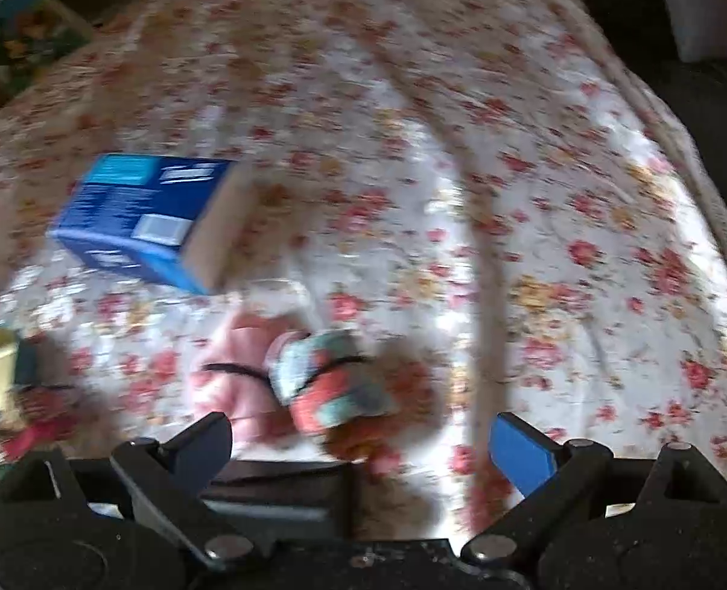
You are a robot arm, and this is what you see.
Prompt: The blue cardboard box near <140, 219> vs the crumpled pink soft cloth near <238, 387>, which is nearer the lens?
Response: crumpled pink soft cloth

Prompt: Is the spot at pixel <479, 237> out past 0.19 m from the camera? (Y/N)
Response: Y

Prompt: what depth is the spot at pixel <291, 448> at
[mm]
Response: 259

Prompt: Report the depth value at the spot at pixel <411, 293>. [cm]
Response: 30.1

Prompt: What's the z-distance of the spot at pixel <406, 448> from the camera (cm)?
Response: 24.2

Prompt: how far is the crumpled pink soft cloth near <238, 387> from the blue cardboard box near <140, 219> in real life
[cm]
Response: 14.9

